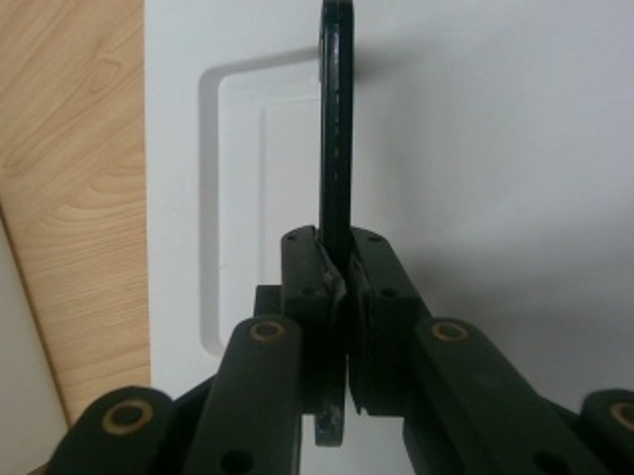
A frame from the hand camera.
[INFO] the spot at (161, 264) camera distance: 21.4cm
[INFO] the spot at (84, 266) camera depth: 26.6cm
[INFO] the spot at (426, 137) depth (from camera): 15.3cm
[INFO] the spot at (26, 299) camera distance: 30.2cm
